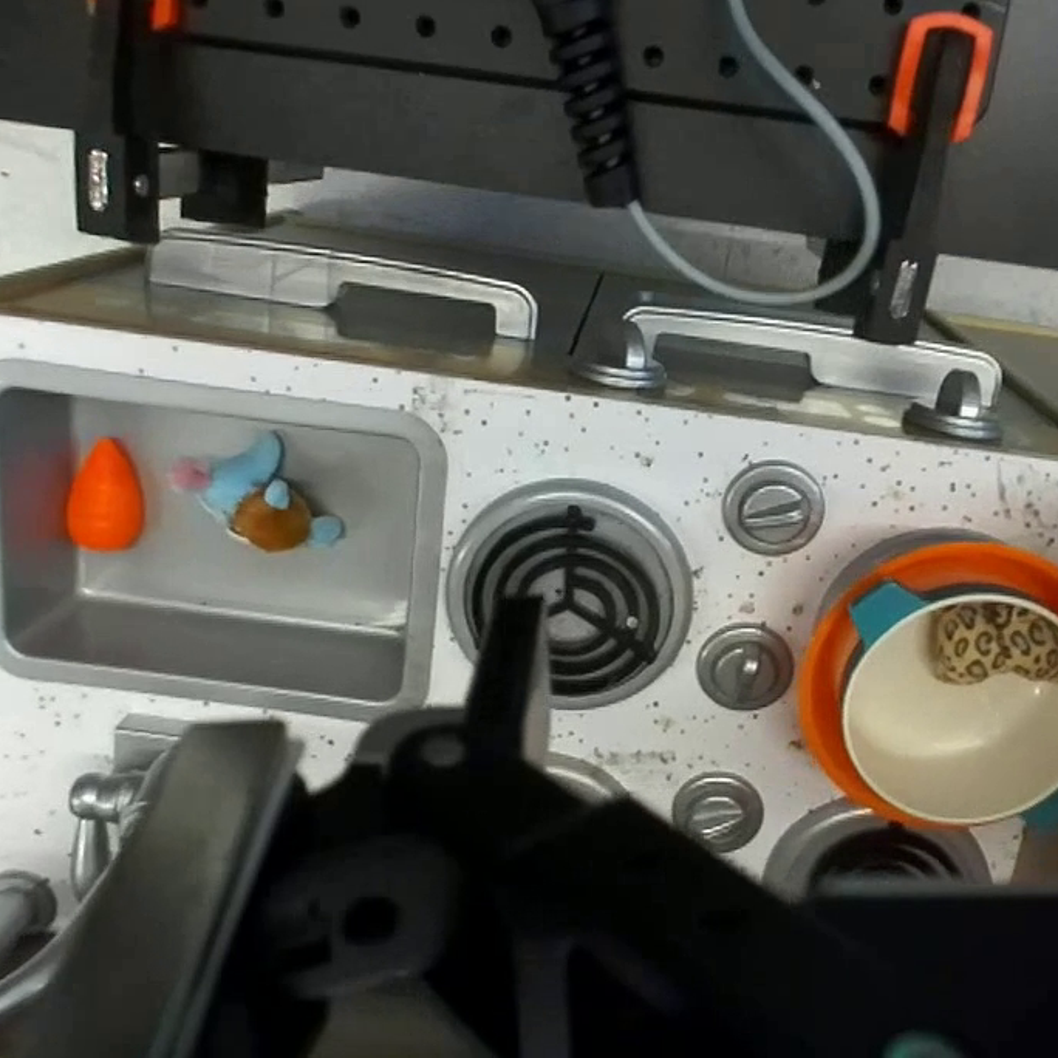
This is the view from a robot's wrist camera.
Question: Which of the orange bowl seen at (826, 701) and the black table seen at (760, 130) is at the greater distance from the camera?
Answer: orange bowl

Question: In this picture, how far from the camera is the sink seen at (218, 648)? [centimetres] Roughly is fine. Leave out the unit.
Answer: 68

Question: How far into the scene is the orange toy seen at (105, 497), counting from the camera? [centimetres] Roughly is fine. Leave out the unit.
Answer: 67

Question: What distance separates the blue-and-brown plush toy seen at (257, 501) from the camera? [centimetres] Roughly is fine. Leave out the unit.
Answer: 65

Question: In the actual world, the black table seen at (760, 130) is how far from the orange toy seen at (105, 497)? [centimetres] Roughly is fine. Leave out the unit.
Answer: 48

